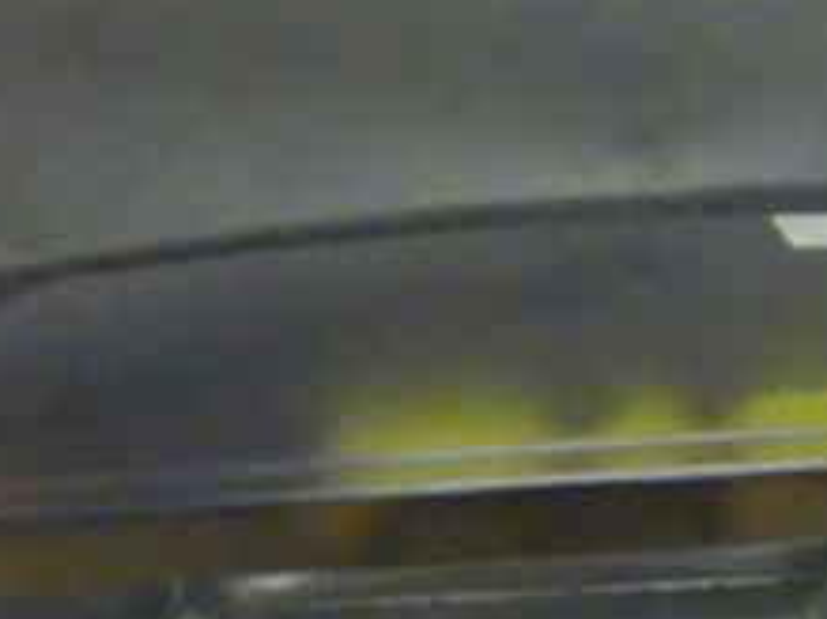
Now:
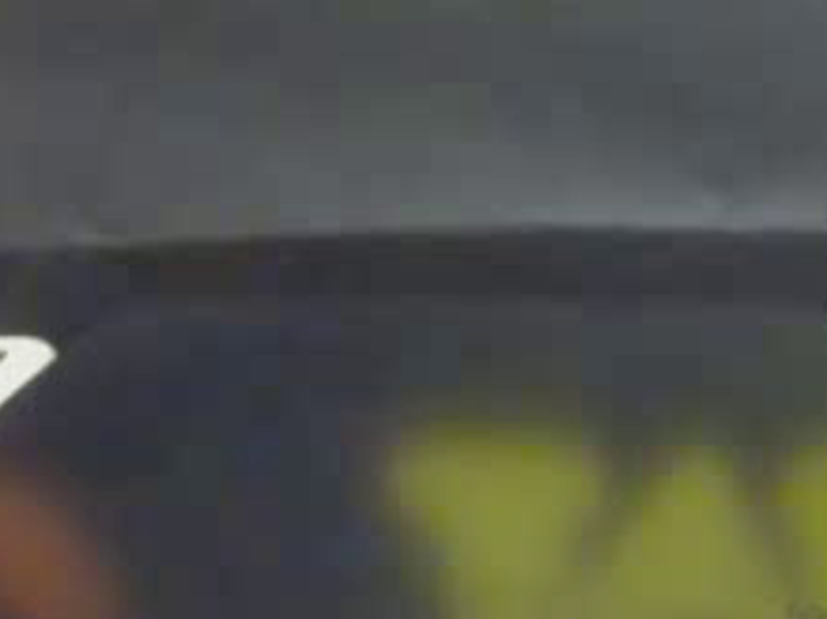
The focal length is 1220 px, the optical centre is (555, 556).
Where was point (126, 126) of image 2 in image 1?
[37, 141]
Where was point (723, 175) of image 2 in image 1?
[635, 142]
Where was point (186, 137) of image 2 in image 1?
[98, 147]
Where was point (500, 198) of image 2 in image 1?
[415, 182]
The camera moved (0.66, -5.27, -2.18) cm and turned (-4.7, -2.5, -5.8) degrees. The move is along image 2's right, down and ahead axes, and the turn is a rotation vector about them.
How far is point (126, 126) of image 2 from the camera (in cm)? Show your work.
In image 1: (37, 141)
Lens distortion: too large to triangulate
Estimated depth ≈ 49.5 cm
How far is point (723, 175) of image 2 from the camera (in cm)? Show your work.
In image 1: (635, 142)
Lens distortion: too large to triangulate
Estimated depth ≈ 51.0 cm
